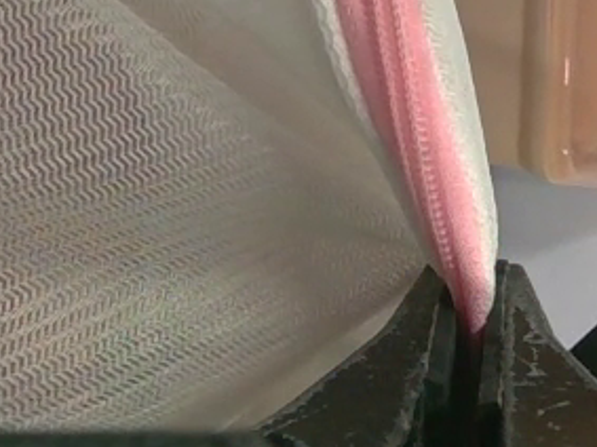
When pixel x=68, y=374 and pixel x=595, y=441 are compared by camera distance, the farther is pixel x=68, y=374.
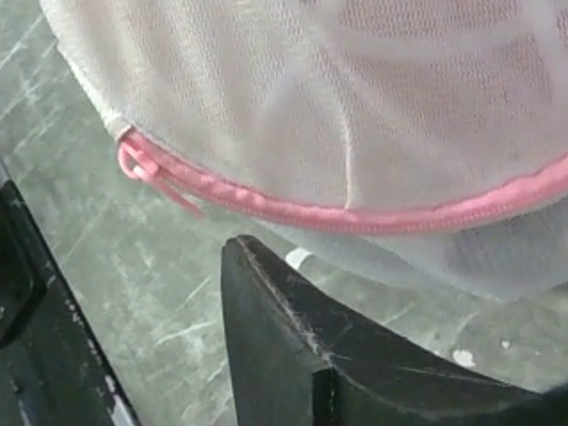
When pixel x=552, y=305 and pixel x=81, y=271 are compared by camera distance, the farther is pixel x=81, y=271.
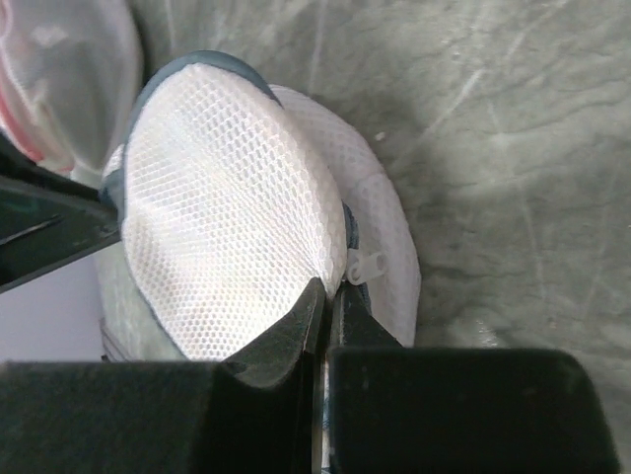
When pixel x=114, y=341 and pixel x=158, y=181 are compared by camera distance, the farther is pixel x=114, y=341.
